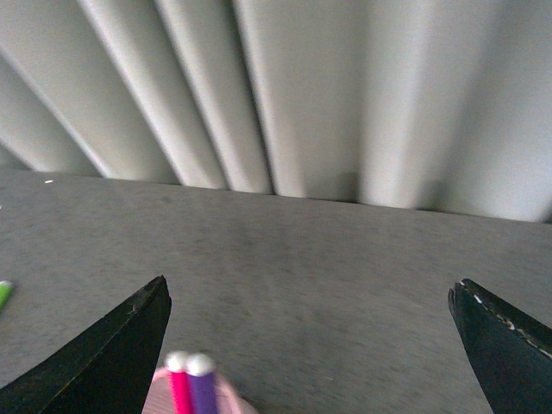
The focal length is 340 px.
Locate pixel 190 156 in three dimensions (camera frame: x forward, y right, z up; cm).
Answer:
(39.1, -9.8, 6.2)

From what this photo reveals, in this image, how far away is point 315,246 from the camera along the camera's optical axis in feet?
1.247

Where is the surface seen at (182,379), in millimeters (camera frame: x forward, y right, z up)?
(200, -55, -98)

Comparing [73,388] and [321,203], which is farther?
[321,203]

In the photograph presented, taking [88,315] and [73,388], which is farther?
[88,315]

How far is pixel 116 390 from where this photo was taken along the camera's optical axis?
74 millimetres

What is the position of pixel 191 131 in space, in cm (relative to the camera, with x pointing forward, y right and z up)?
(36.3, -8.9, 8.5)

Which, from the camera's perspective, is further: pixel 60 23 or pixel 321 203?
pixel 321 203

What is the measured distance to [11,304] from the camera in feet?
1.271

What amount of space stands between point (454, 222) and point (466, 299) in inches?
12.36

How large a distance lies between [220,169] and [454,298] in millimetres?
358

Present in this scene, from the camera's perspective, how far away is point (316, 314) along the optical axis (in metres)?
0.333

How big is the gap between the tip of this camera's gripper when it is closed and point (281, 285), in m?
0.263

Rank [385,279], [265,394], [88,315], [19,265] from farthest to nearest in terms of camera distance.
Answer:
[19,265], [88,315], [385,279], [265,394]

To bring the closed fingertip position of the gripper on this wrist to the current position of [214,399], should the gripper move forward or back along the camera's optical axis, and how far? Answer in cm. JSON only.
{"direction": "forward", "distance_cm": 10.3}

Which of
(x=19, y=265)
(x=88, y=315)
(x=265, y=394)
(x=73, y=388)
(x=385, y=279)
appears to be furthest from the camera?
(x=19, y=265)

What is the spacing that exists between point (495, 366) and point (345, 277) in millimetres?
273

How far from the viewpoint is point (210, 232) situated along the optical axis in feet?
1.359

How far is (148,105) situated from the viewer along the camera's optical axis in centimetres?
32.7

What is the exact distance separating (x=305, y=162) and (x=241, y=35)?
0.158m

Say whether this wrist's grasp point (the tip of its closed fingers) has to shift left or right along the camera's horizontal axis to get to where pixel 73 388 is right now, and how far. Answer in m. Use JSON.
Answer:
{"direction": "left", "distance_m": 0.045}

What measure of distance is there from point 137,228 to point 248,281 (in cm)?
17.0

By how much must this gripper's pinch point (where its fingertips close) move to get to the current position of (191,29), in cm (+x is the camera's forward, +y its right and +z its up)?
(15.5, -7.1, 15.8)

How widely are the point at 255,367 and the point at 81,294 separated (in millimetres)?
219

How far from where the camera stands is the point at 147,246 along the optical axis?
41.5cm

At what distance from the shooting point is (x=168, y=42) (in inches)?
11.38

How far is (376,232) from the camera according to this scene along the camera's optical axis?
378 mm
